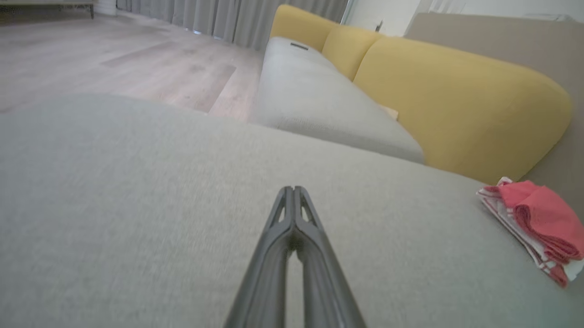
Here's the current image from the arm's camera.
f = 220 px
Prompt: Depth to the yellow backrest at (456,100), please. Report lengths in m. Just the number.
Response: 0.745

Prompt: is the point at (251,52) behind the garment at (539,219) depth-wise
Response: Yep

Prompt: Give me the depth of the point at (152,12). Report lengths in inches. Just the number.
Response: 117.8

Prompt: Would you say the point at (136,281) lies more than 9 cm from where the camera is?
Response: Yep

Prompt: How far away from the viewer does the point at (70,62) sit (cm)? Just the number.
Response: 121.1

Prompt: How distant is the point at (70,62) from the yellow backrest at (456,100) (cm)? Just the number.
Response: 193.8

